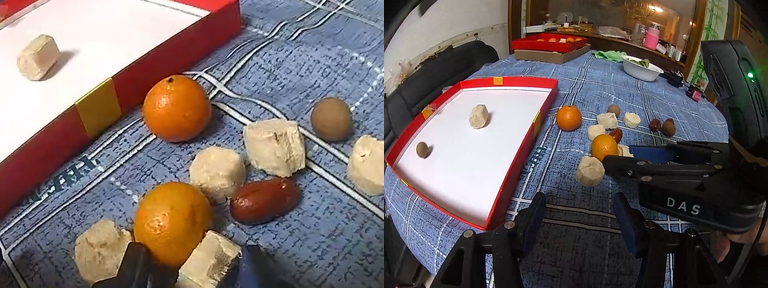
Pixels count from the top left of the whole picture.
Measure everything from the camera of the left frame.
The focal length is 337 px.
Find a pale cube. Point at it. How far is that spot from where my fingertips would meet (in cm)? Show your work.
Where the fingertips would meet: at (195, 267), depth ~ 12.9 cm
Pale cube: at (209, 267), depth ~ 11.2 cm
Forward = object depth - fingertip depth = 11.2 - 12.9 = -1.7 cm
Right of the fingertips ~ 0.5 cm
Down from the fingertips ~ -0.5 cm
Total distance = sqrt(forward**2 + right**2 + down**2) = sqrt((-1.7)**2 + 0.5**2 + (-0.5)**2) = 1.8 cm
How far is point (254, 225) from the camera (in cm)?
13.9
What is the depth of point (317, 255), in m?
0.128
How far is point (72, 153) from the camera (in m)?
0.184
